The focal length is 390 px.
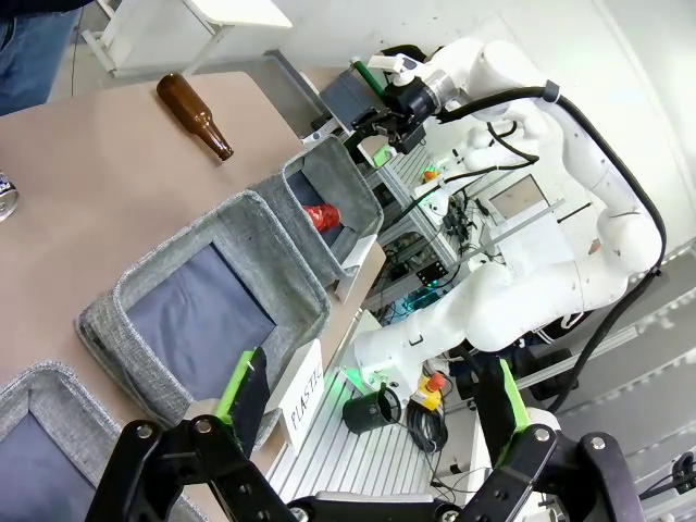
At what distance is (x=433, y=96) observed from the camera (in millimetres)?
647

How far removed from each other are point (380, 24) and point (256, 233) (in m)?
2.808

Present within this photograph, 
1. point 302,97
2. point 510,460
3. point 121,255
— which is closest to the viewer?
point 510,460

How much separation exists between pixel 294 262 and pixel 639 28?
2984 millimetres

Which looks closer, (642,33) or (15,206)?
(15,206)

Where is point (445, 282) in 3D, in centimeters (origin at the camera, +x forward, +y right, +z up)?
(205.8, 51.7, -8.2)

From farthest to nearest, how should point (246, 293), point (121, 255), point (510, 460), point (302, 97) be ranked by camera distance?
point (302, 97) → point (246, 293) → point (121, 255) → point (510, 460)

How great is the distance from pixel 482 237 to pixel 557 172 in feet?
2.978

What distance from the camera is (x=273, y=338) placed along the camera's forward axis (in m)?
0.570

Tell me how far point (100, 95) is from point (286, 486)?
735 mm

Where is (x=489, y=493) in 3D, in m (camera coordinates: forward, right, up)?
(0.074, 0.032, -0.051)

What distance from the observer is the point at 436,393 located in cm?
102.6

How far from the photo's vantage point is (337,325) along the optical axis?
720 millimetres

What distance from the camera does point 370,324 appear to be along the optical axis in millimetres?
1044

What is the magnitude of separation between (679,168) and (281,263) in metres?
3.076

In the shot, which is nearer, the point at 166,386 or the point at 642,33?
the point at 166,386

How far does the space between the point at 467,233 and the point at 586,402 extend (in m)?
1.488

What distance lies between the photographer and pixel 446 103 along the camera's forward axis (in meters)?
0.687

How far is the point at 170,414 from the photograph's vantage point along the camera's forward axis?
35.9 cm

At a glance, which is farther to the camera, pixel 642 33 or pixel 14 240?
pixel 642 33

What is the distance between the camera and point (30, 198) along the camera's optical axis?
36.2cm

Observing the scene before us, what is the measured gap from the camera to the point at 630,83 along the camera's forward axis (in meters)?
2.055

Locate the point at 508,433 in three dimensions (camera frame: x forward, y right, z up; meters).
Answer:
(0.102, 0.047, -0.049)
